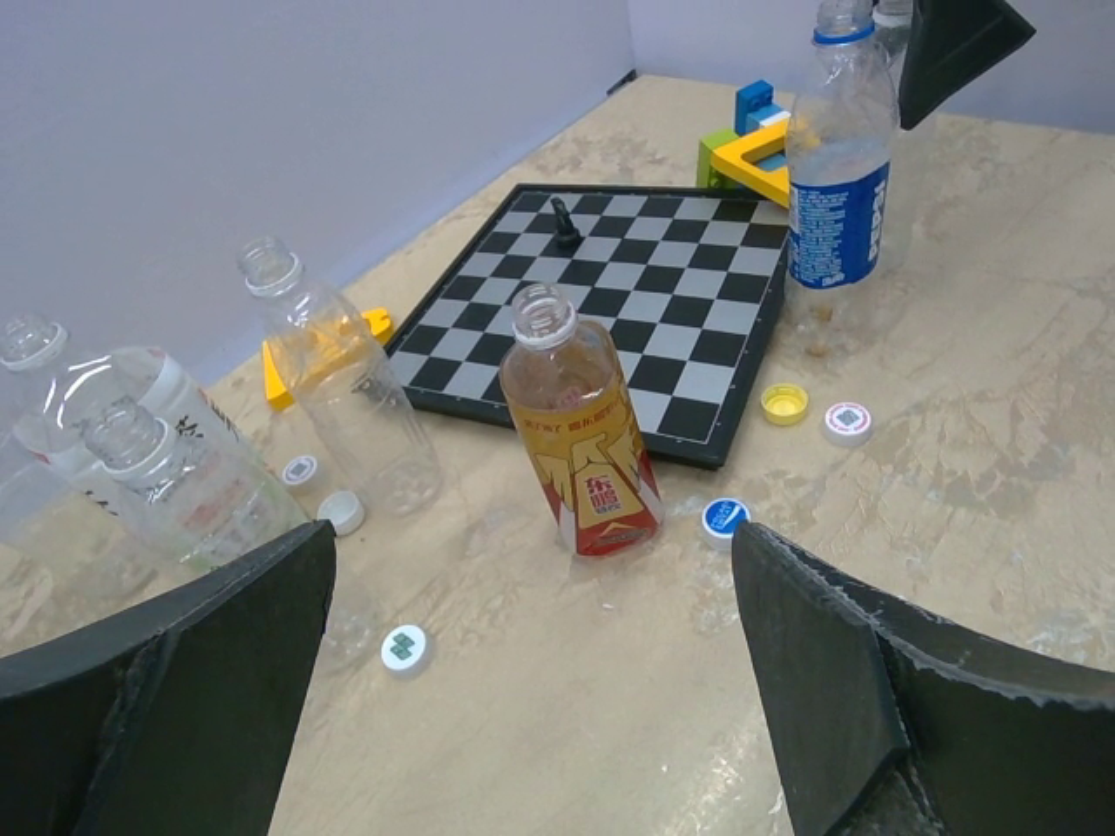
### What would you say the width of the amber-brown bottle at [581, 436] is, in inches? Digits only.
2.4

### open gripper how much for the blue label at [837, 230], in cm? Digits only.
5.6

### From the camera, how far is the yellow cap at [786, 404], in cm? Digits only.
47.4

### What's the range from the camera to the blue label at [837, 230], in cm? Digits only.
42.0

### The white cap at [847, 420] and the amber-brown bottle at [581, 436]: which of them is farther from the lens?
white cap

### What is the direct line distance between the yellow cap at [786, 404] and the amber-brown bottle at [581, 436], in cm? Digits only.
19.8

